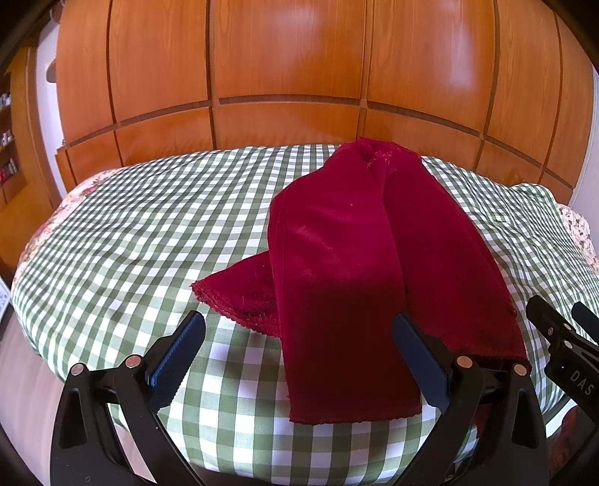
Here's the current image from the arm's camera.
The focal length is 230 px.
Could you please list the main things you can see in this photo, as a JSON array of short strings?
["dark red cloth", "green-and-white checked cover", "wooden panels", "black gripper fingers", "wooden shelves"]
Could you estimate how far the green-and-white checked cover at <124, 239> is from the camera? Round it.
~0.27 m
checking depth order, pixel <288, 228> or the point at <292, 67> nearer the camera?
pixel <288, 228>
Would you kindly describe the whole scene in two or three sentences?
A dark red, velvety piece of fabric lies loosely folded on a surface spread with a green-and-white checked cover. Behind it stands a row of warm brown wooden panels, with some shelves at the left edge. Black gripper parts reach in from the bottom and right of the view.
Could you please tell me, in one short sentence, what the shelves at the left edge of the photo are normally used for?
Shelves are normally used for storing or displaying things.
